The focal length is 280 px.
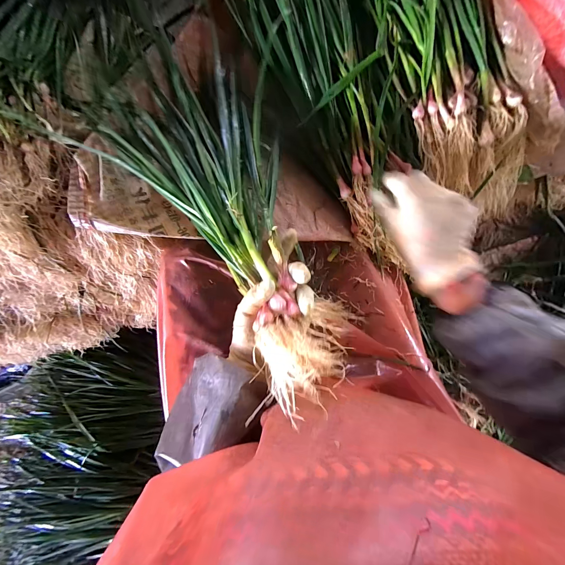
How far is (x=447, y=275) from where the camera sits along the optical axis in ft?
0.919

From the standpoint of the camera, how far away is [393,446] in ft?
0.705

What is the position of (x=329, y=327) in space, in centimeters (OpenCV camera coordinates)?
(5.2, 4.9, 31.0)

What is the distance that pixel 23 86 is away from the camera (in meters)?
0.382

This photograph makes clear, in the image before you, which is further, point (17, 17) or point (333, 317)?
point (17, 17)

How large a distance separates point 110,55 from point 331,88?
0.344 meters

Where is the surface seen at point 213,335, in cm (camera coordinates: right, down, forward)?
(-9.1, 7.1, 37.7)

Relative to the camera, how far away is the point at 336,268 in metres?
0.428

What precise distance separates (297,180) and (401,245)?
0.685 feet

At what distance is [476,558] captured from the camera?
0.146m

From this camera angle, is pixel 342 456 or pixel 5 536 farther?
pixel 5 536

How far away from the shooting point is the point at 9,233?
1.212ft

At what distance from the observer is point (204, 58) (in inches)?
17.85

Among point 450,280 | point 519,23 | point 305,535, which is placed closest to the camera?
point 305,535

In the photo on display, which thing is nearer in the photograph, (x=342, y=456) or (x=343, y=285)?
(x=342, y=456)

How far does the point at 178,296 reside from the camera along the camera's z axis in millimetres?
367

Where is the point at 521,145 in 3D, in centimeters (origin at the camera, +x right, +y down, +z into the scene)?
(32.7, -18.7, 38.7)

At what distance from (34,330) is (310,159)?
564 mm

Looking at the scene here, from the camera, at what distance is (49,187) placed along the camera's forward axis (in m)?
0.377

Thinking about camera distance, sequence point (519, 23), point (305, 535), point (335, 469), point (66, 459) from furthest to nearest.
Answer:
point (66, 459) → point (519, 23) → point (335, 469) → point (305, 535)

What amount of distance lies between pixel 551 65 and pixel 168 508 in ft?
2.150

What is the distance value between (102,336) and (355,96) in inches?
25.31

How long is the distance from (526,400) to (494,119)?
13.74 inches
